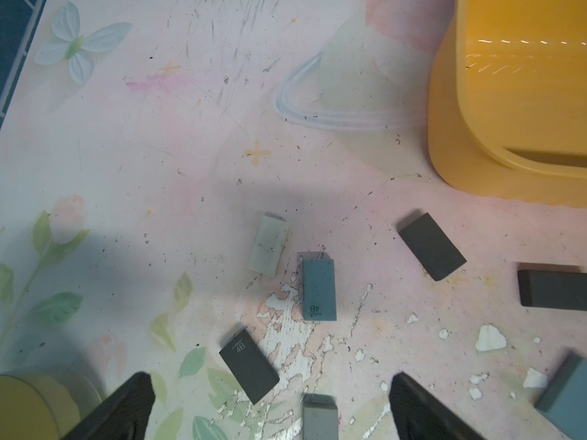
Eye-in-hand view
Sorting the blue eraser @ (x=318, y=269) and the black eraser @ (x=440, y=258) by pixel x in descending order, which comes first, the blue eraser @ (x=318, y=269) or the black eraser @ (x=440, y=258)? The black eraser.
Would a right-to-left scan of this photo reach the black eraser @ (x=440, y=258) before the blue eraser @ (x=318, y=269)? Yes.
